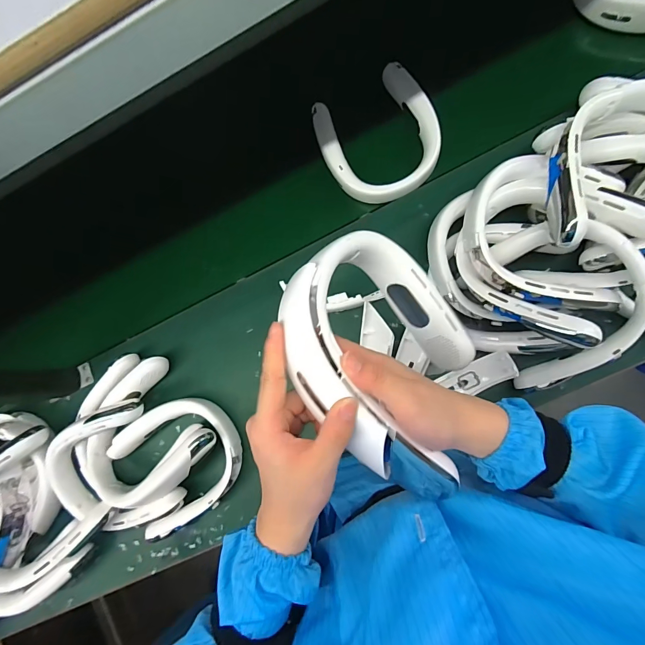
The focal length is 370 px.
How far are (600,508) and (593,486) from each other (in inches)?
0.61

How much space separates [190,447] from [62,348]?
444 mm

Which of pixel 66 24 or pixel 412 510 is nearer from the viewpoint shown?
pixel 66 24

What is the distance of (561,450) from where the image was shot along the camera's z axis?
10.57 inches

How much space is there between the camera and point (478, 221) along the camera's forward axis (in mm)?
464

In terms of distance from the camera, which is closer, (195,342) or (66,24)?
(66,24)

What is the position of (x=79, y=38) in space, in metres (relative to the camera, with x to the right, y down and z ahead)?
(-0.134, -0.156, 0.201)

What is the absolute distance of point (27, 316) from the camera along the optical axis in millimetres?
779

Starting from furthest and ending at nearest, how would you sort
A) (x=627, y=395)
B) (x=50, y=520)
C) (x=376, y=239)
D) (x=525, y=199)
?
(x=627, y=395), (x=50, y=520), (x=525, y=199), (x=376, y=239)

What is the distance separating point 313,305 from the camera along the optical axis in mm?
262

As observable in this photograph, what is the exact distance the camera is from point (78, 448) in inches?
24.67

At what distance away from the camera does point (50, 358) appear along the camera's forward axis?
30.77 inches

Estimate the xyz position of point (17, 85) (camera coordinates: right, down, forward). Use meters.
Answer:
(-0.174, -0.135, 0.208)

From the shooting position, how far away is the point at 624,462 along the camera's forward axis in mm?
253

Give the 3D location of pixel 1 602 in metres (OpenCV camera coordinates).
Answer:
(-0.539, 0.471, 0.614)

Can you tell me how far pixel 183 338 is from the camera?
0.66 meters

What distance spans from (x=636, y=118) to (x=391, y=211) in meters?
0.35

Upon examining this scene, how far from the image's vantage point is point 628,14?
0.56 m

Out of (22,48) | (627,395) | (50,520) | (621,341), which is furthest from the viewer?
(627,395)

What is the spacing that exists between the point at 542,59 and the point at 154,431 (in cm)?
94.6

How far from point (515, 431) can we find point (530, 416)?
0.065 ft

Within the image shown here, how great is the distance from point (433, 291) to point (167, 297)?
554 millimetres

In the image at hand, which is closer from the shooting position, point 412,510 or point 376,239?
point 412,510
